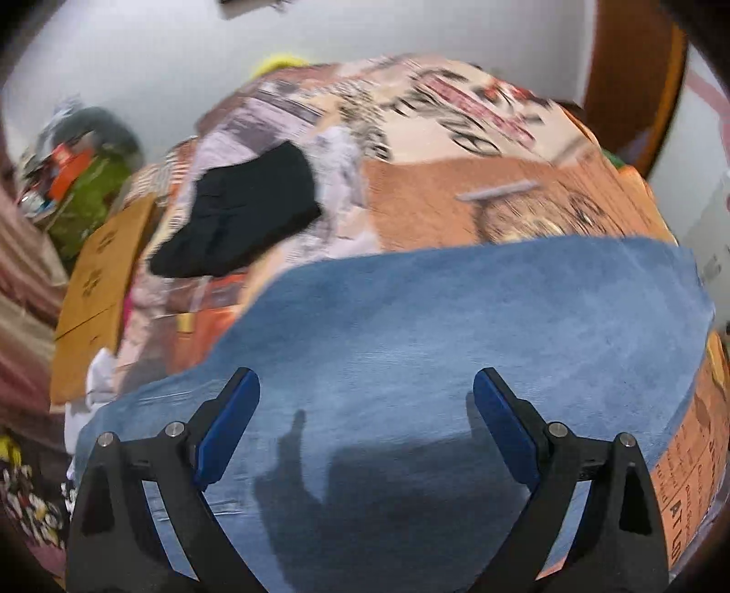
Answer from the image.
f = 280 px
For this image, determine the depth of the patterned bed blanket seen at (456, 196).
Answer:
0.266 m.
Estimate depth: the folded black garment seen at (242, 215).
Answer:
0.339 m.
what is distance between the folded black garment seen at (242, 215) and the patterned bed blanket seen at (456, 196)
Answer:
0.270 m.
